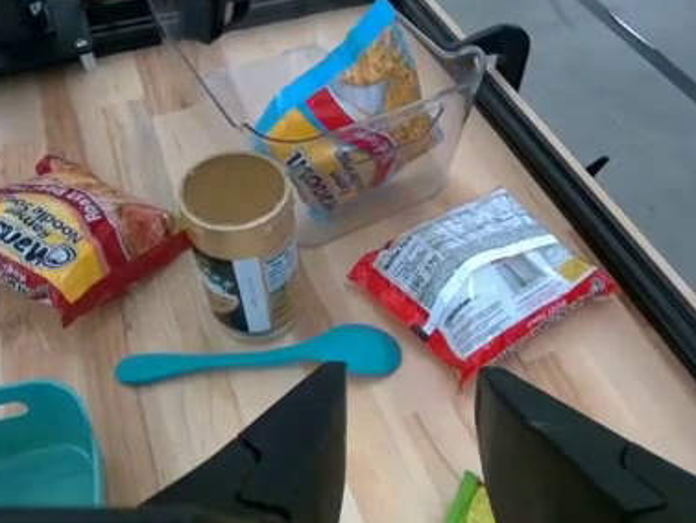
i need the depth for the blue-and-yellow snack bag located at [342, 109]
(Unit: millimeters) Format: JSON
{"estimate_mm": 362}
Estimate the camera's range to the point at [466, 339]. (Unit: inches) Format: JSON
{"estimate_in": 14.0}
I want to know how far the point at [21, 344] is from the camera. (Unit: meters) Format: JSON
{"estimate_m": 0.383}
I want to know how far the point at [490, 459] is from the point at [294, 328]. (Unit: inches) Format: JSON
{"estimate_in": 12.1}
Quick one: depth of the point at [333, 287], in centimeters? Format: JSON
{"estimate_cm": 41.5}
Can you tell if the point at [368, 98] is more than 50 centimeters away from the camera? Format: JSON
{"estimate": false}
